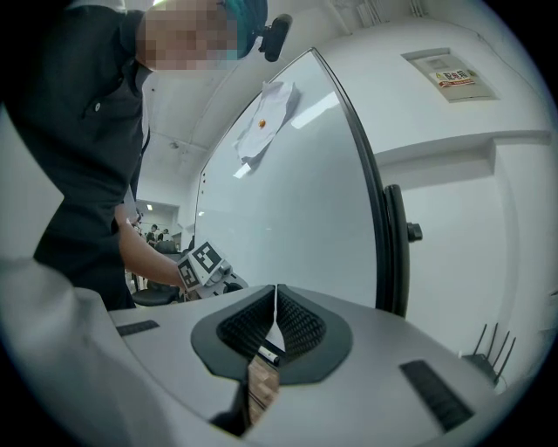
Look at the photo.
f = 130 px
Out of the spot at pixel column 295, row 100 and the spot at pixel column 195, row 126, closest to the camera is the spot at pixel column 295, row 100.
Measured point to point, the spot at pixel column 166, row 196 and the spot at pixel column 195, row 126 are two hundred four centimetres apart.
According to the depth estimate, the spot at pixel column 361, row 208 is seventeen centimetres from the camera.
